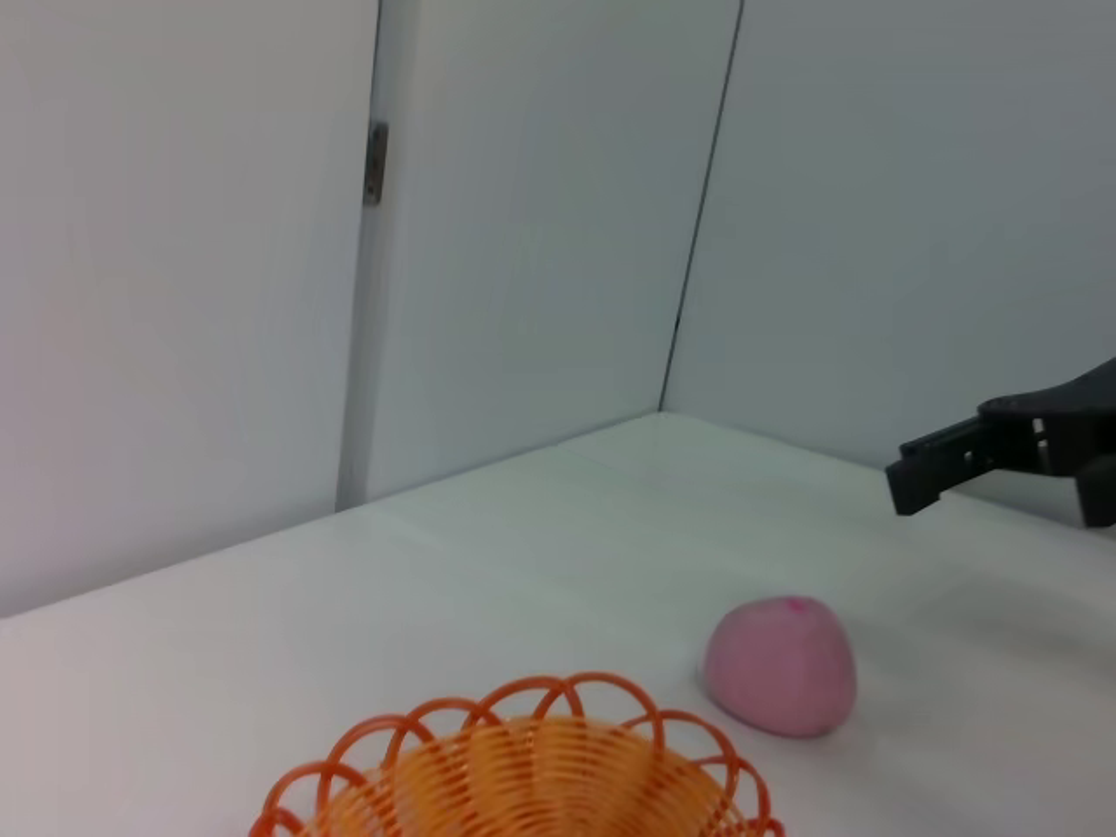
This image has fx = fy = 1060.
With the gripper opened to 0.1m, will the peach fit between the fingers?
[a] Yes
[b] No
a
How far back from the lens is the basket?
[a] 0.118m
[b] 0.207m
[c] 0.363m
c
